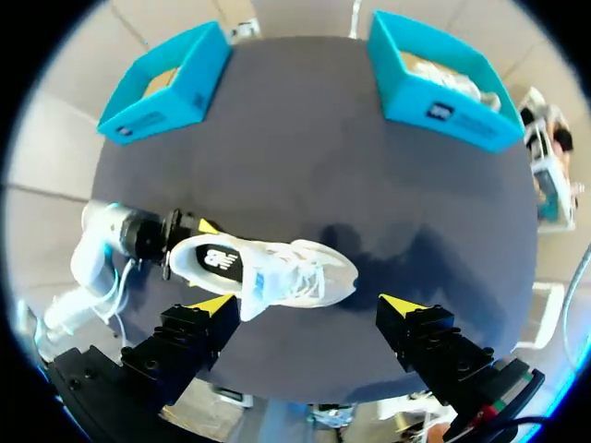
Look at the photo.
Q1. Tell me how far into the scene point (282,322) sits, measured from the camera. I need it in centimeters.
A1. 33.0 cm.

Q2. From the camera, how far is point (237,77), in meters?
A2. 0.363 m.

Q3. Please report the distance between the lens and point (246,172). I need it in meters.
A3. 0.347 m.

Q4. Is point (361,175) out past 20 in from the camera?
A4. No.

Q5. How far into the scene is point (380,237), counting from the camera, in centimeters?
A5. 33.1 cm.

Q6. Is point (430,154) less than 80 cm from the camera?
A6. Yes.

